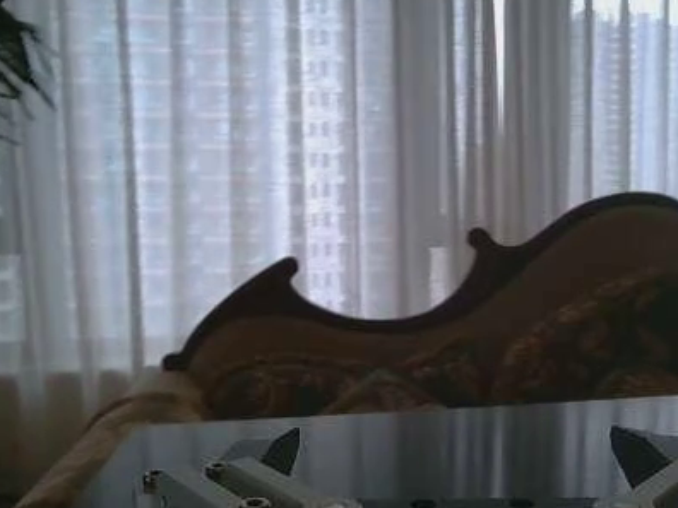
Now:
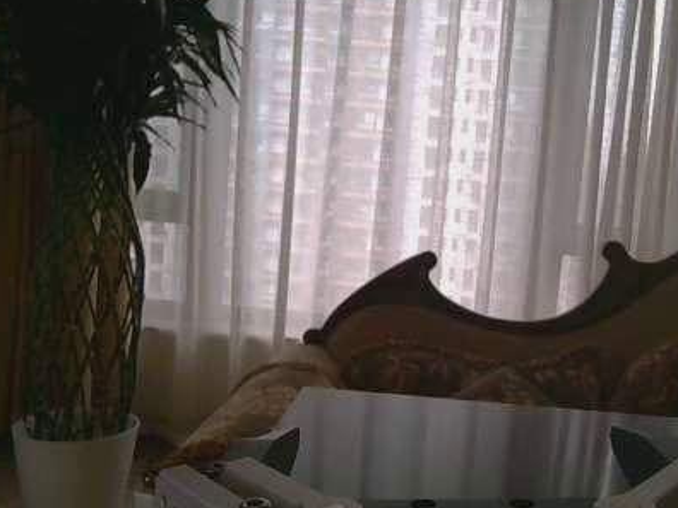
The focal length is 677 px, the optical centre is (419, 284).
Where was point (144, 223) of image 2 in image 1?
out of view
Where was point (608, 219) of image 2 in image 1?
[471, 207]
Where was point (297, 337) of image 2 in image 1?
[157, 365]
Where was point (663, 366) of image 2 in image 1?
[538, 348]
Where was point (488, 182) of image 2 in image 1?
[350, 183]
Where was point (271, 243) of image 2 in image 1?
[120, 267]
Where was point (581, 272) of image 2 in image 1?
[449, 263]
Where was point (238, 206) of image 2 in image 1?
[75, 229]
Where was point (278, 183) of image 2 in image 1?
[118, 201]
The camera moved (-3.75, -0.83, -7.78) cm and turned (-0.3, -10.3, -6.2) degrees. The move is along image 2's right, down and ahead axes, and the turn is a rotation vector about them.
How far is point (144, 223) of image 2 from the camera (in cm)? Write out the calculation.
Same point in image 1: out of view, so can't triangulate
Depth ≈ 253.9 cm
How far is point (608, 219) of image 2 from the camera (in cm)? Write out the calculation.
Same point in image 1: (471, 207)
Lens distortion: small
With the camera's turn undone = (471, 207) rotated by (0.3, 10.3, 6.2) degrees = (605, 214)
Parallax in y = 214 - 219 = -5 px, too small to triangulate
Depth ≈ 255.6 cm
